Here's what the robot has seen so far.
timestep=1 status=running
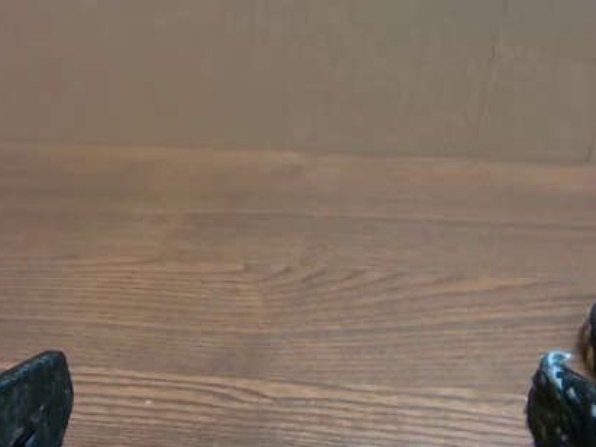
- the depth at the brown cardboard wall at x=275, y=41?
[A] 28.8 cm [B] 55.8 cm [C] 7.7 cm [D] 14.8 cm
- B
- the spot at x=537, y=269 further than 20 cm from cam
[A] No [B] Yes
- B
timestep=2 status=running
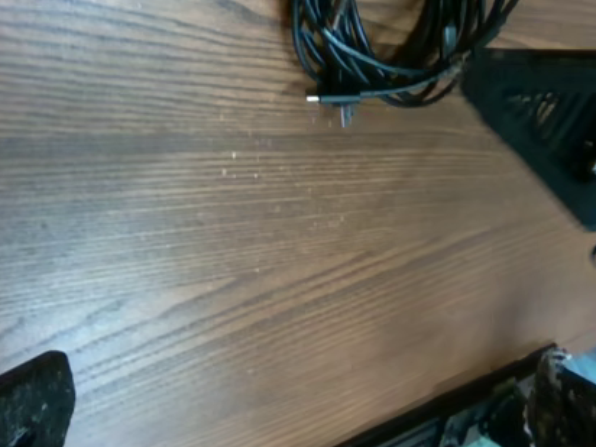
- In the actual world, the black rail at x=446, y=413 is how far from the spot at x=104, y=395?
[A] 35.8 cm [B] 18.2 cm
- A
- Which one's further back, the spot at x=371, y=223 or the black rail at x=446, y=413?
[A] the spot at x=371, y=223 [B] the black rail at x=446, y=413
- B
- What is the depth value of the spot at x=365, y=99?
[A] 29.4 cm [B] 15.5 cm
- A
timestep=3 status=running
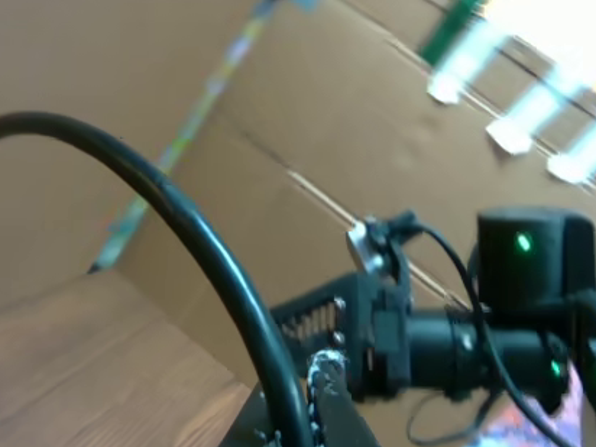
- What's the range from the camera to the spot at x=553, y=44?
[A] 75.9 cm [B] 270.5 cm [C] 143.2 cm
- A
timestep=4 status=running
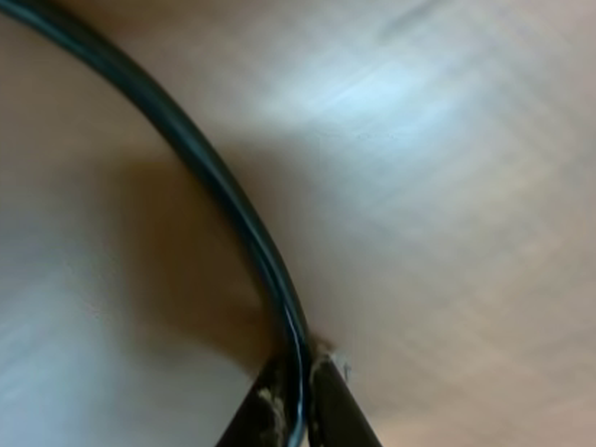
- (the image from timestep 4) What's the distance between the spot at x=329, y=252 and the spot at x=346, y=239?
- 0.4 cm.
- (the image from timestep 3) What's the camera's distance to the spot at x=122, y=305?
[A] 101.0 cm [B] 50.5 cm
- A
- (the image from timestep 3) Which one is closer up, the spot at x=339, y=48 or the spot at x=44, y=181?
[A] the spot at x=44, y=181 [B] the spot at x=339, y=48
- A
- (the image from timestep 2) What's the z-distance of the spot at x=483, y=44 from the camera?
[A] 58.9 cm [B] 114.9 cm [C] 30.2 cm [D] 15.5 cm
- C
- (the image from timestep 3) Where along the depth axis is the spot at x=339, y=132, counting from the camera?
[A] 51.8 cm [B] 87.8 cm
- B
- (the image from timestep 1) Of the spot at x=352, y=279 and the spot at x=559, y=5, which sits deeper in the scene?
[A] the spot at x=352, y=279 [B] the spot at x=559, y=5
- B
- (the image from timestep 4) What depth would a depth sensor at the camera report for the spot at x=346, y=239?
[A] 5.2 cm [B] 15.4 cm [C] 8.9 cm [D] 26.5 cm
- C
